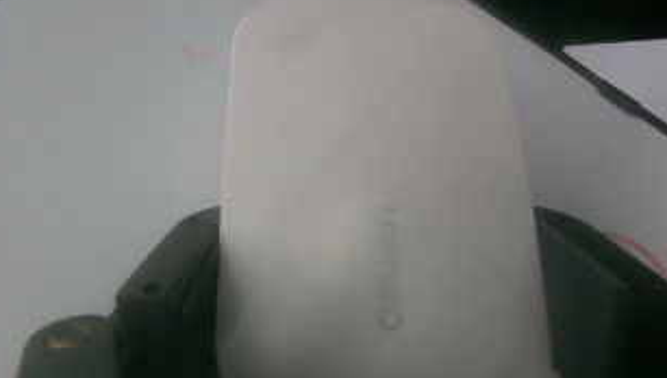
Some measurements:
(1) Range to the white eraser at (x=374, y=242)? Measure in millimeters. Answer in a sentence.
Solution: Along the camera's viewing axis, the white eraser at (x=374, y=242) is 82 millimeters out.
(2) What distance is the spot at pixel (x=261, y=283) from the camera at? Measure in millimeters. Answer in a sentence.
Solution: The camera sees the spot at pixel (x=261, y=283) at a depth of 79 millimeters.
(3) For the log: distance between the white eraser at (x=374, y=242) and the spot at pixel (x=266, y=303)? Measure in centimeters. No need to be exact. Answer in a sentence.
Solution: The direct distance between the white eraser at (x=374, y=242) and the spot at pixel (x=266, y=303) works out to 2 centimeters.
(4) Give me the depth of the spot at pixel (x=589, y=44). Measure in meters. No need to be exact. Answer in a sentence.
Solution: The z-distance from the camera to the spot at pixel (x=589, y=44) is 0.37 meters.
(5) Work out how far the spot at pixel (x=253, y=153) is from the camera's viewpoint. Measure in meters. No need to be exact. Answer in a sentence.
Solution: The range from the camera to the spot at pixel (x=253, y=153) is 0.09 meters.
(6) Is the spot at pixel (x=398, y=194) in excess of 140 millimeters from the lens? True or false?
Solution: False.
